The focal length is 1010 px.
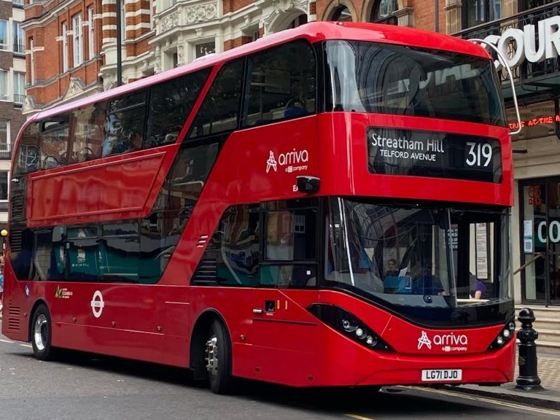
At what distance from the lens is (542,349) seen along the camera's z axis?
60.8ft

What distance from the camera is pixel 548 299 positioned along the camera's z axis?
774 inches

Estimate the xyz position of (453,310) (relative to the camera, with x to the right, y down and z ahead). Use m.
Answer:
(1.90, 1.10, 11.08)

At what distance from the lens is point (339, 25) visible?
1124 centimetres

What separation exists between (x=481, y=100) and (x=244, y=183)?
117 inches

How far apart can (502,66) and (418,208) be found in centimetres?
883

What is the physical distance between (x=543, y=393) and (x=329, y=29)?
5299mm

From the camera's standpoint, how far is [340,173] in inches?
423

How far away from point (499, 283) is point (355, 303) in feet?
6.50

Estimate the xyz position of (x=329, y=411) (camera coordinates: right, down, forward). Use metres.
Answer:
(0.55, 2.27, 11.38)

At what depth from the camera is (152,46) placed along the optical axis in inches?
1325

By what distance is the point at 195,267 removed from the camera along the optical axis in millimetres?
13318

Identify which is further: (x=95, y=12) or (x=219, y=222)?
(x=95, y=12)

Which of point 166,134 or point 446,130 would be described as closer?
point 446,130

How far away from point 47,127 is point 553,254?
32.4 ft

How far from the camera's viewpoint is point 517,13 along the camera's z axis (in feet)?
61.9

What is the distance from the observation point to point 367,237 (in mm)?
10822

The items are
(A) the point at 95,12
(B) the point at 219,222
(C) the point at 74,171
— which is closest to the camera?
(B) the point at 219,222

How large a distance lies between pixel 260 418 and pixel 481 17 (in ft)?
42.2

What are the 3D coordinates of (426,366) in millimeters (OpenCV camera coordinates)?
(1577, 1678, 10871)

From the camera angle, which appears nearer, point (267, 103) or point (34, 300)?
point (267, 103)

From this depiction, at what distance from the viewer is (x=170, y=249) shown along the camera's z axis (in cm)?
1391

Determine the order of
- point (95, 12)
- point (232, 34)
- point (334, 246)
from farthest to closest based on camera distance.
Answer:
1. point (95, 12)
2. point (232, 34)
3. point (334, 246)
